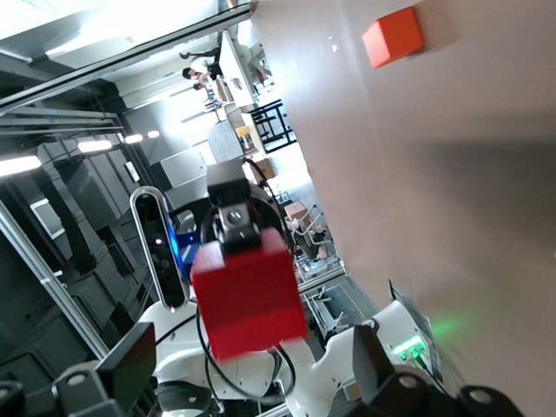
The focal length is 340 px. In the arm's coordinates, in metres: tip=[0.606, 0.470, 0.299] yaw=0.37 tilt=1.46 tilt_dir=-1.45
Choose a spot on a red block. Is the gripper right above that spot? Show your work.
Red block: at (394, 36)
Spot straight below the gripper: right of the picture
Error right in the picture: about -0.219 m
Error up in the picture: about -0.200 m
Picture right, in the arm's axes = (cos(yaw), sin(yaw)) = (cos(0.37), sin(0.37)) = (0.932, 0.362)
Picture up, in the arm's axes = (-sin(yaw), cos(yaw)) = (-0.362, 0.932)
Move = error right * picture right + error up * picture up = -0.219 * (0.932, 0.362) + (-0.200) * (-0.362, 0.932) = (-0.132, -0.266) m
New position = tip + move = (0.606, 0.470) + (-0.132, -0.266) = (0.474, 0.204) m
Distance to move = sqrt((-0.132)^2 + (-0.266)^2) = 0.297 m
Lined up (within 0.02 m)? 0.297 >= 0.02, so no
